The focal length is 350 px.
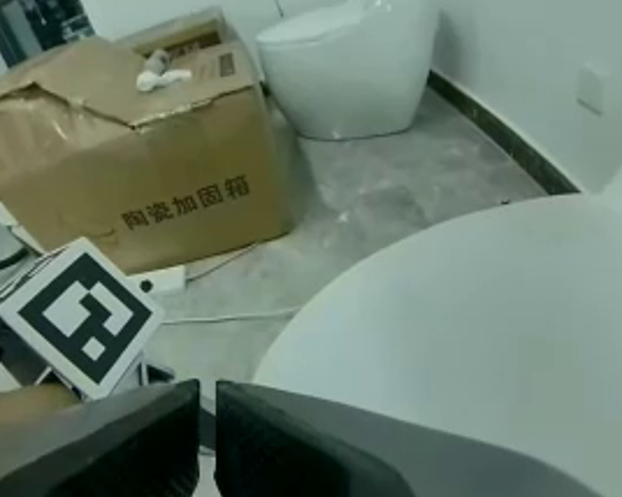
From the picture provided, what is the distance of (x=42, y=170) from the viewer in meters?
0.68

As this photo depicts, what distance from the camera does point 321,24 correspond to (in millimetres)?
1101

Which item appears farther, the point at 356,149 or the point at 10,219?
the point at 356,149

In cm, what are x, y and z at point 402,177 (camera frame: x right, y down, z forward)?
(30.6, -22.8, 116.8)

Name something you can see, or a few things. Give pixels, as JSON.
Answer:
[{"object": "lid", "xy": [516, 349]}]

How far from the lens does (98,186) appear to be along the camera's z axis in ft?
2.48

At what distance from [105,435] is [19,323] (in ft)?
0.31

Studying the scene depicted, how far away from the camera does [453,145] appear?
1.25 meters

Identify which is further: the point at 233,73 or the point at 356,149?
the point at 356,149

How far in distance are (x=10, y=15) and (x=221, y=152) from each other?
2175 millimetres

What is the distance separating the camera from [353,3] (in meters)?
1.18

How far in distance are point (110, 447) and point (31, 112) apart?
2.888 ft

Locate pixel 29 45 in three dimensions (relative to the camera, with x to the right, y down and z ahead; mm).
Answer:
(-1805, -1371, 1593)

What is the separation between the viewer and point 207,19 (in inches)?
44.91

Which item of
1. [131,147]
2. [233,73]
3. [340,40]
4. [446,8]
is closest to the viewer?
[131,147]

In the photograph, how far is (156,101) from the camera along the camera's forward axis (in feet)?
2.55

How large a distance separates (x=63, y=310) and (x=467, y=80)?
1527 millimetres

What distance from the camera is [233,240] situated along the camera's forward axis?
38.88 inches
